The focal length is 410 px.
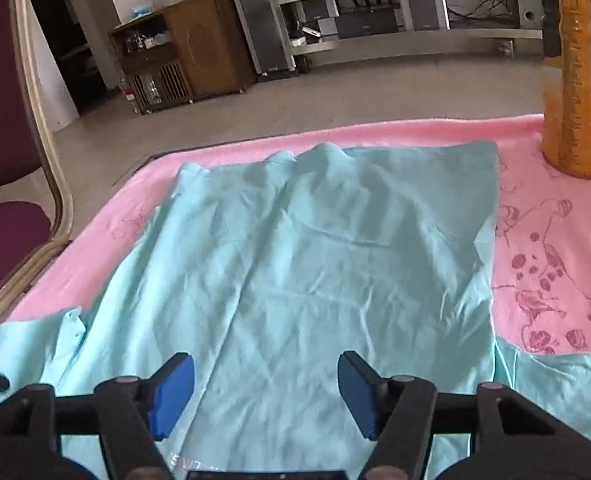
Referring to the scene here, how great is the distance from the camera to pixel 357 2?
79.43 inches

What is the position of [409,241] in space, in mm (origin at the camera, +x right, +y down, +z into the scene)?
(92, 0, 320)

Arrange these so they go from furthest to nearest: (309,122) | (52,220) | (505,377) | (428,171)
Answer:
(309,122)
(52,220)
(428,171)
(505,377)

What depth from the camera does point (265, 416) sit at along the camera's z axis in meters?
0.229

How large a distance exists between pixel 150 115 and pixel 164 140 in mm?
636

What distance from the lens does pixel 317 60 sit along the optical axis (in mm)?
2267

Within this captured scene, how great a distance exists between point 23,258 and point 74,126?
10.462ft

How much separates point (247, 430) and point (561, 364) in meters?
0.189

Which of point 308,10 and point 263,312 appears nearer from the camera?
point 263,312

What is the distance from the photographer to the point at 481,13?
1.872 m

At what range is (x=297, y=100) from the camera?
6.338ft

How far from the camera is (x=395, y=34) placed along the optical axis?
194.0cm

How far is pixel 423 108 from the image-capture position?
156.0cm

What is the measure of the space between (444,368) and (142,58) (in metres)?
2.586

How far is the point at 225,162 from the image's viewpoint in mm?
532

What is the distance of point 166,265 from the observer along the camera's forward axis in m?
0.373

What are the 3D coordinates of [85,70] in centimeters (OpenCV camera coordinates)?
(-204.4, -171.8, 343.7)

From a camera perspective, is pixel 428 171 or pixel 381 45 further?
pixel 381 45

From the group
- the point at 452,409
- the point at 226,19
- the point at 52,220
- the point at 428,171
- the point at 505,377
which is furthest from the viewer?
the point at 226,19

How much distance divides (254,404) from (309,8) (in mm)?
2328

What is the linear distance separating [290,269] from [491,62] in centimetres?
210.6

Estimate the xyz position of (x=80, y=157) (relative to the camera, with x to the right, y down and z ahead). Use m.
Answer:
(-1.324, -0.532, 2.259)

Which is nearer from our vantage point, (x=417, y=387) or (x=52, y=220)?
(x=417, y=387)
